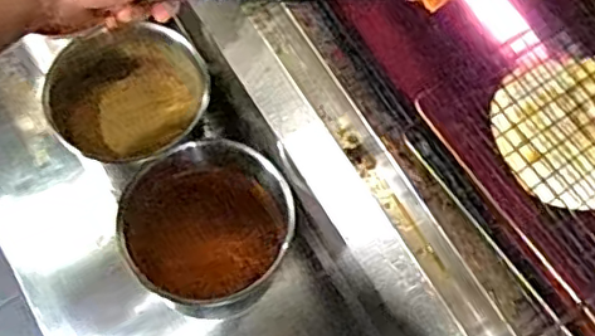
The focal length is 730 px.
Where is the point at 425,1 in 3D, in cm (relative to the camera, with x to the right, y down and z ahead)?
(10.4, -13.5, 59.7)

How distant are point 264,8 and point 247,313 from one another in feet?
0.97

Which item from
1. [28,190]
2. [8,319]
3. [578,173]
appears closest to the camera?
[578,173]

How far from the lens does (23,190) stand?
2.549 ft

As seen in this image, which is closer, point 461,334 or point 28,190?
point 461,334

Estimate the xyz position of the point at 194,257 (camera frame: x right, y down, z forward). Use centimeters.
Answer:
(-9.8, 8.5, 69.4)

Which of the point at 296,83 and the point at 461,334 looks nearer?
the point at 461,334

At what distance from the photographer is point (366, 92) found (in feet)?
1.89

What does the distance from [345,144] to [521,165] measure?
0.15 meters

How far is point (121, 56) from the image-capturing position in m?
0.76

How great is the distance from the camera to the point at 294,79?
2.055ft

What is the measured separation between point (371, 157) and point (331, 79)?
0.07 m

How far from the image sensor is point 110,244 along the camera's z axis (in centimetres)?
77.1

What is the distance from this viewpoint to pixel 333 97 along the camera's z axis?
60.8 cm

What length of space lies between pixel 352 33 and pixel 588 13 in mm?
192

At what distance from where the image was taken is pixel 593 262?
49.5cm

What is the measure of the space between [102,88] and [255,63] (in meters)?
0.21

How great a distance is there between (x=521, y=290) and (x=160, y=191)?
0.36 meters

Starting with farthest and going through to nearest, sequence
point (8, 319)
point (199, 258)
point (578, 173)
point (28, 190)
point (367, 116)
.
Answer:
point (8, 319) > point (28, 190) > point (199, 258) > point (367, 116) > point (578, 173)

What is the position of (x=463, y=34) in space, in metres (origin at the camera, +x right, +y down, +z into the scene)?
(0.131, -0.105, 0.580)

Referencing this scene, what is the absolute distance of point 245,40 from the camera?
64.1cm

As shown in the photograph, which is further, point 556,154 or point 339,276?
point 339,276

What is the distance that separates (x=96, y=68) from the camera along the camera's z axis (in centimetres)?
76.2
